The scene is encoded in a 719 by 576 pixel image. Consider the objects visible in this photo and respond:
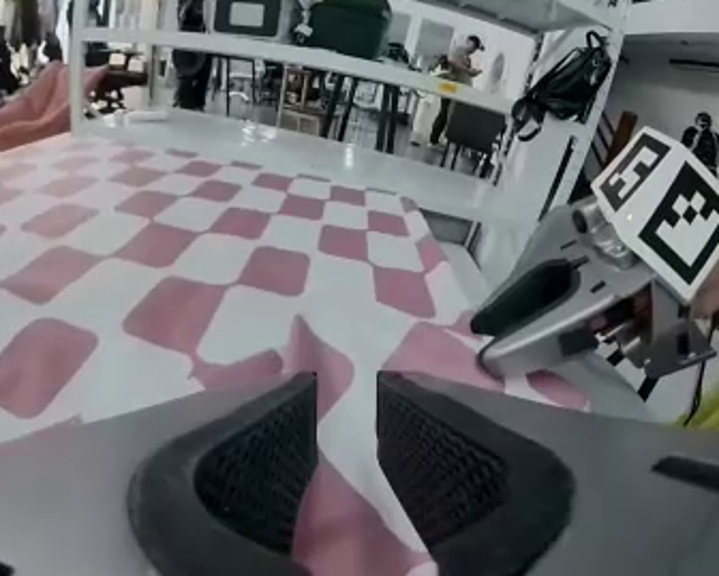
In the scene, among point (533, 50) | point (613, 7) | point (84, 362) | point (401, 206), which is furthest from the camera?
point (533, 50)

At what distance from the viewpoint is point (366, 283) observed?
0.355 meters

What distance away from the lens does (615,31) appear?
0.752m

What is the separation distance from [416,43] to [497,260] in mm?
5880

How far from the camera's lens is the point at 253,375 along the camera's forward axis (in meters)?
0.227

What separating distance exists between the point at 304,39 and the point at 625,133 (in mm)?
4253

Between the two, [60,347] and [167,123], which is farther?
[167,123]

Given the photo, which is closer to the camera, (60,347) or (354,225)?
(60,347)

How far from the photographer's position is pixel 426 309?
1.120 feet

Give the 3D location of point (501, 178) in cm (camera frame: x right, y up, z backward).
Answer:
(79.1, 57.2, -162.4)

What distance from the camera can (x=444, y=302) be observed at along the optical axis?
0.358m

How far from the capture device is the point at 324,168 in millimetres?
1123

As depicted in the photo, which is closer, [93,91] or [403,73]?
[403,73]

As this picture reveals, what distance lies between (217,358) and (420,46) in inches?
280.59

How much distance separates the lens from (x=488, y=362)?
0.231 m

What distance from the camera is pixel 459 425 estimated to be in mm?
78

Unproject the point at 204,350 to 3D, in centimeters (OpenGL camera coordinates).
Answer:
(-11.5, -5.0, -23.1)

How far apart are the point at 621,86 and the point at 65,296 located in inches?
254.27

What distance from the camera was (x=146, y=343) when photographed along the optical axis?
8.58 inches

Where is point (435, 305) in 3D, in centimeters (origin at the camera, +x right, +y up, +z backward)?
(8.2, -2.0, -35.2)

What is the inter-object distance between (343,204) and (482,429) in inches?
19.09

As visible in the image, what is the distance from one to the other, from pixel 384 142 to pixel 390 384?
2.082 m

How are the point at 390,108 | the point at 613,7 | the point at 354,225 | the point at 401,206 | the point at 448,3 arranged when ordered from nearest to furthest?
the point at 354,225 < the point at 401,206 < the point at 613,7 < the point at 448,3 < the point at 390,108
